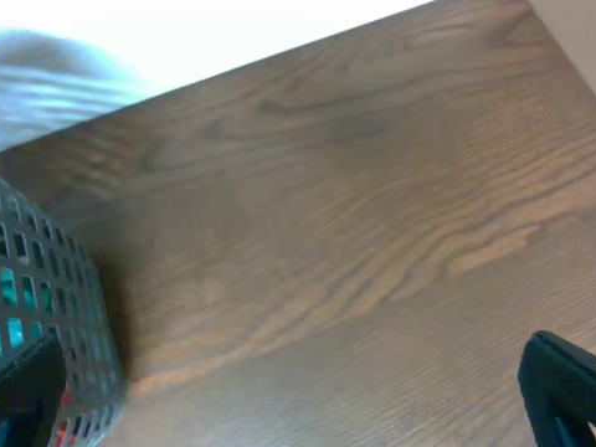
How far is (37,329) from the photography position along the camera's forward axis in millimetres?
302

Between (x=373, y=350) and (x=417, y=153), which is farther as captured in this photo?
(x=417, y=153)

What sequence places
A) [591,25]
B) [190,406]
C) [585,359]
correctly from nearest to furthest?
[585,359] → [190,406] → [591,25]

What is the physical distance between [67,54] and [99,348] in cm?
31.1

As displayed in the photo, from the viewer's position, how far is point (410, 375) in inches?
16.07

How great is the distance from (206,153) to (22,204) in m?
0.211

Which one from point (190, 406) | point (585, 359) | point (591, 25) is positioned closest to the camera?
point (585, 359)

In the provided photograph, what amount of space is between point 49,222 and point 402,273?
362 millimetres

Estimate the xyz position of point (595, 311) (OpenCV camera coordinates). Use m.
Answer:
(0.311, 0.091, 0.415)

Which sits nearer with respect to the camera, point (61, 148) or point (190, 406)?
point (190, 406)

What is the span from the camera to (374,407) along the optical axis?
0.401 meters

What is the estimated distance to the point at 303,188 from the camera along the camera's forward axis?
479mm

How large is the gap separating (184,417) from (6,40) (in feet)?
1.360

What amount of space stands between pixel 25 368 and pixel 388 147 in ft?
1.498

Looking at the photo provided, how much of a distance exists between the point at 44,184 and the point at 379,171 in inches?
16.40

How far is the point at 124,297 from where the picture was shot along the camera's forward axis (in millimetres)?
453

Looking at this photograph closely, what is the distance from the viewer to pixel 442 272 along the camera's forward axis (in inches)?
17.24

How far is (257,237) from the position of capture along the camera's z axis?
1.522 feet

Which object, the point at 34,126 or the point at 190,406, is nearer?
the point at 190,406

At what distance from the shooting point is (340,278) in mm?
443

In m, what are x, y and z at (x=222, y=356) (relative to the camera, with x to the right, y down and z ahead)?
(-0.079, 0.141, 0.426)

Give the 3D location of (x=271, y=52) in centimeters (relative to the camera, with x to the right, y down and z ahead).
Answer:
(-3.5, -22.8, 53.6)

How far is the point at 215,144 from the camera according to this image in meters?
0.505
